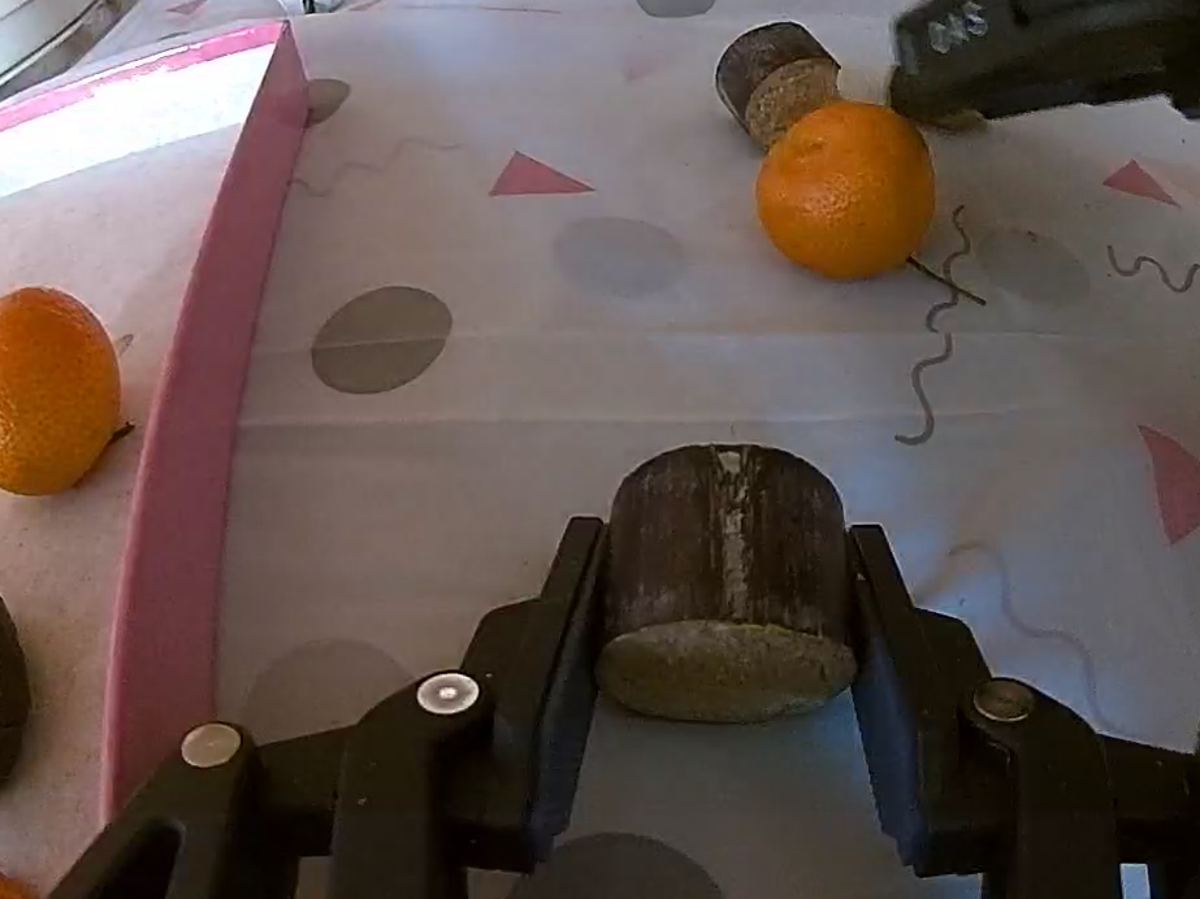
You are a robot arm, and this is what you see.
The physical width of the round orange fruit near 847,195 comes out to 0.039 meters.
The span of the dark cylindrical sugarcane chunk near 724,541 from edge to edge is 0.031 meters.
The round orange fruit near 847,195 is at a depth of 0.162 meters.
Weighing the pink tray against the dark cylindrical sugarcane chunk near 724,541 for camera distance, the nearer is the dark cylindrical sugarcane chunk.
